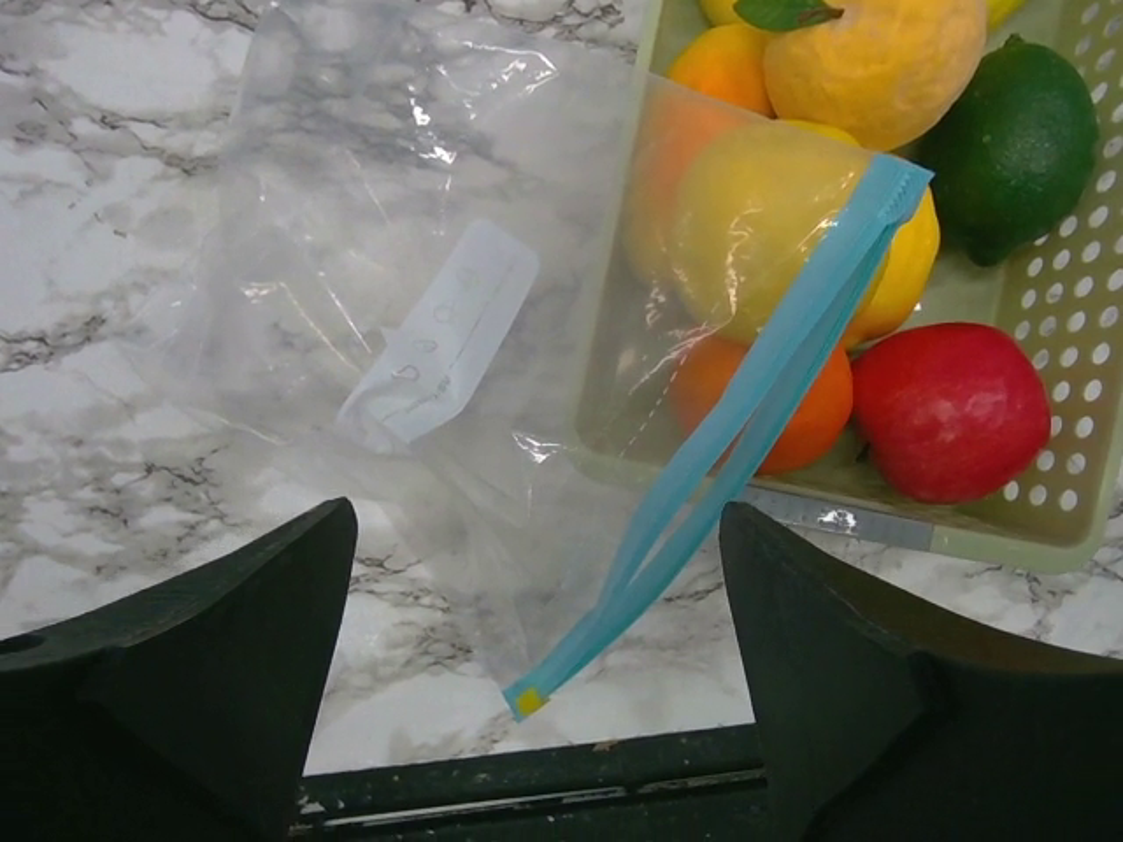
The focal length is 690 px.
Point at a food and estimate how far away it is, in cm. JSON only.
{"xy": [1011, 153], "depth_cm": 27.3}
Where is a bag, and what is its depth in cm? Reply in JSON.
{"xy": [520, 209], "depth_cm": 33.2}
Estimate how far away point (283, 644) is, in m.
0.111
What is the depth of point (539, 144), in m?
0.332
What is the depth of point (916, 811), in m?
0.069
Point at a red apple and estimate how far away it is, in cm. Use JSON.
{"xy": [950, 395], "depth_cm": 26.2}
